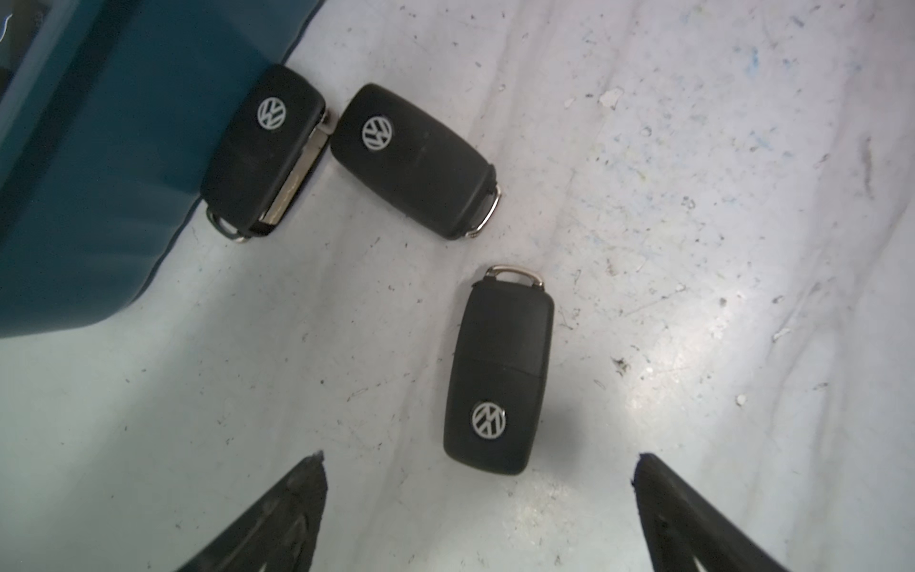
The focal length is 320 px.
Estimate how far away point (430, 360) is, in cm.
12.7
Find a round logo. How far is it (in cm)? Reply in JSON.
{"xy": [487, 418], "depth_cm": 11.0}
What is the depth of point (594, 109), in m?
0.119
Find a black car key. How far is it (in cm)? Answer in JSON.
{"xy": [497, 386], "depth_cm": 11.0}
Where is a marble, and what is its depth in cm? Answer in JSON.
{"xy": [697, 139], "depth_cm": 11.5}
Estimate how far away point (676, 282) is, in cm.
11.6
